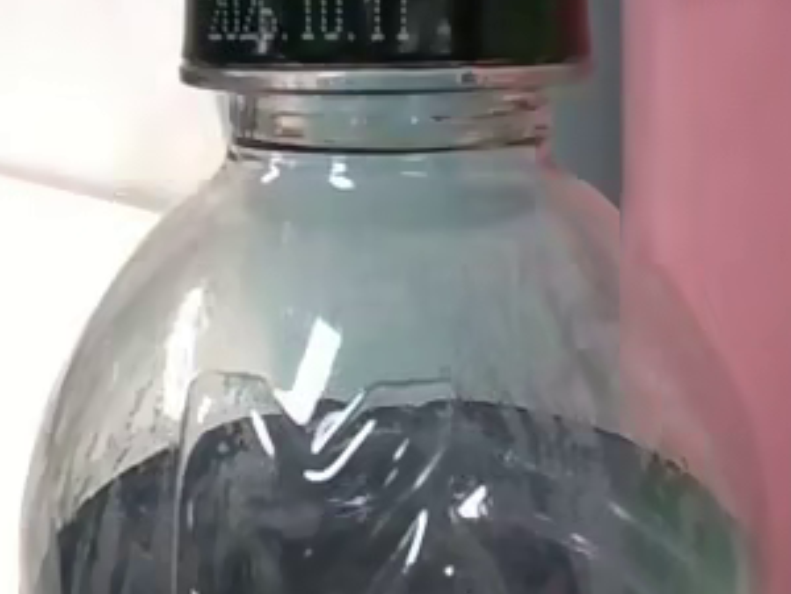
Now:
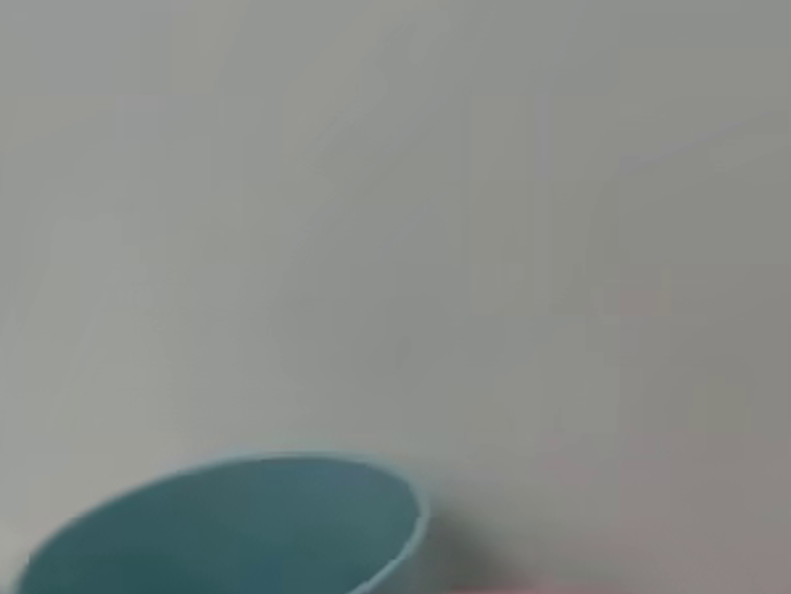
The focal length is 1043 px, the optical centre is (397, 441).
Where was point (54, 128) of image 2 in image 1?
out of view
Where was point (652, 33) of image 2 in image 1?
out of view
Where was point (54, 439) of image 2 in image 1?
out of view
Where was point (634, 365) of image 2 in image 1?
out of view
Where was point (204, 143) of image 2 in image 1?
out of view
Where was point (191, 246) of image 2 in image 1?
out of view
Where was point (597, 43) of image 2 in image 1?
out of view
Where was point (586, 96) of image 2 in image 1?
out of view
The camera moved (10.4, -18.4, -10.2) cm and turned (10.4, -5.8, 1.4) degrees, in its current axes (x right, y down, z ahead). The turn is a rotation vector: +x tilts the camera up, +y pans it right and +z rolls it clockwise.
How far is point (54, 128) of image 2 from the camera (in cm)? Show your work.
In image 1: out of view, so can't triangulate
Estimated depth: about 56.0 cm
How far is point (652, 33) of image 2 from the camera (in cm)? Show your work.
In image 1: out of view, so can't triangulate
Estimated depth: about 32.1 cm
